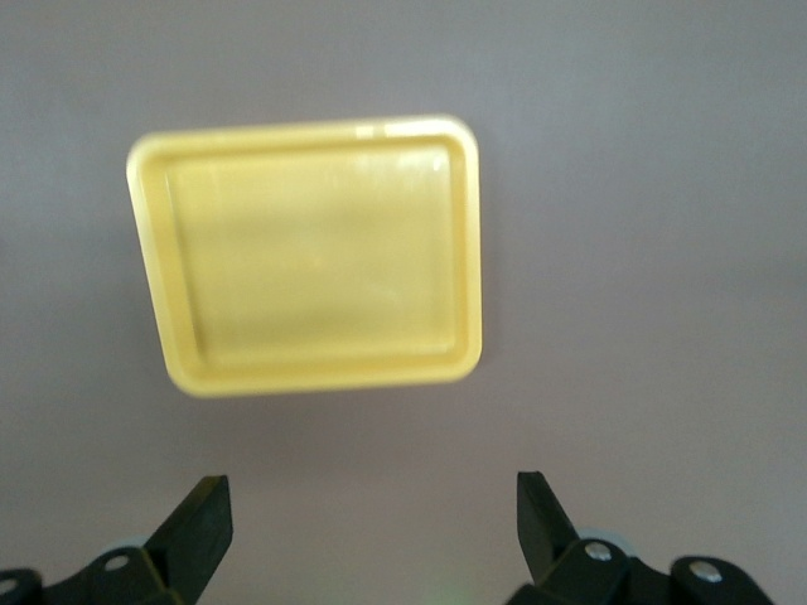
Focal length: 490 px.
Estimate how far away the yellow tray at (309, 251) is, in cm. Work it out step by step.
Real span ≈ 33.3 cm
Edges: (145, 267), (479, 247)
Span in the image = √((479 - 145)² + (267 - 247)²) = 335 px
Distance from the camera = focal length · real span / span in the image = 490 · 33.3 / 335 = 48.7 cm
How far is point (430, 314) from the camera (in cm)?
53.3
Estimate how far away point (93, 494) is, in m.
0.586
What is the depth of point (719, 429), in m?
0.579
